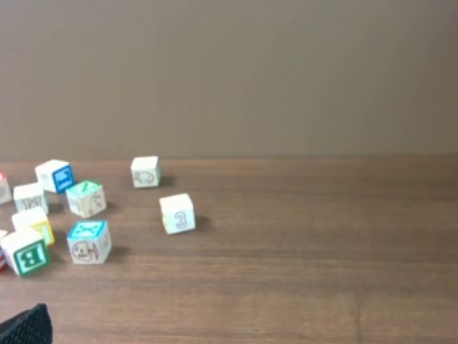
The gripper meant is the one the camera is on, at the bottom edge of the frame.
how far ahead along the gripper direction is the baseball cube near (91, 234)
(Unit: centimeters) Tell me briefly.

Approximately 27.7 cm.

In order to align with the baseball cube near (91, 234), should the arm translate left or right? Tell me briefly.

It's left for the baseball cube near (91, 234).

